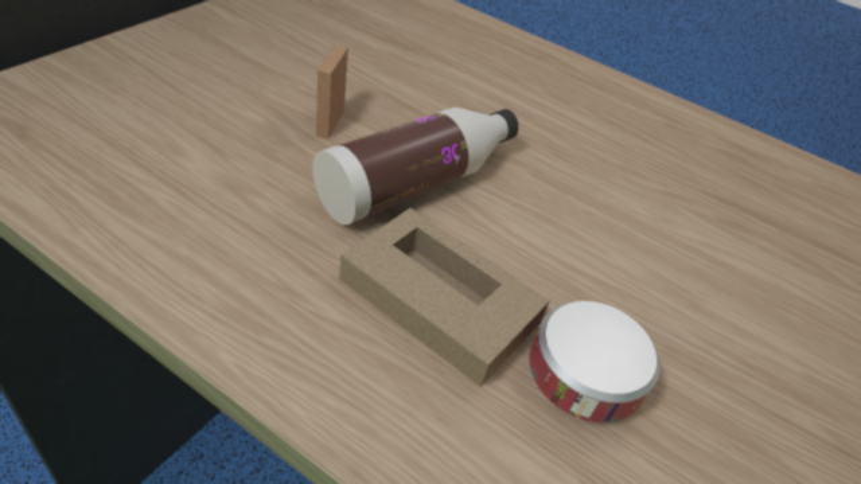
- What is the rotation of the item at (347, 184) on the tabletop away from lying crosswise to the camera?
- 39°.
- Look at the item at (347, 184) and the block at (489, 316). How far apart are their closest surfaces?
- 1.5 cm.
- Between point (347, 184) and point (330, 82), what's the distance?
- 12.8 cm.
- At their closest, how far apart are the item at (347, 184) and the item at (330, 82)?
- 6.3 cm.
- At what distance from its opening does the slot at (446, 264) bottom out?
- 2.6 cm.
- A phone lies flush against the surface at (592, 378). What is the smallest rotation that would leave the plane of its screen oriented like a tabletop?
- 0°.
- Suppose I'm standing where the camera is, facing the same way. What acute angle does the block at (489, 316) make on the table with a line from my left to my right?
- 39°.
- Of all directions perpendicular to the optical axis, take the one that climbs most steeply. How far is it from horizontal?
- 46°.
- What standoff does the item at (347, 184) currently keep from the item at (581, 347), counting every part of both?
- 15.7 cm.
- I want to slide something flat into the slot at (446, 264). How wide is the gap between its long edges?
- 3.0 cm.
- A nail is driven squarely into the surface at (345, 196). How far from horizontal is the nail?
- 0°.
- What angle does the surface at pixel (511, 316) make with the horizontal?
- 0°.
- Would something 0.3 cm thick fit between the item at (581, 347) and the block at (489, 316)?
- Yes.
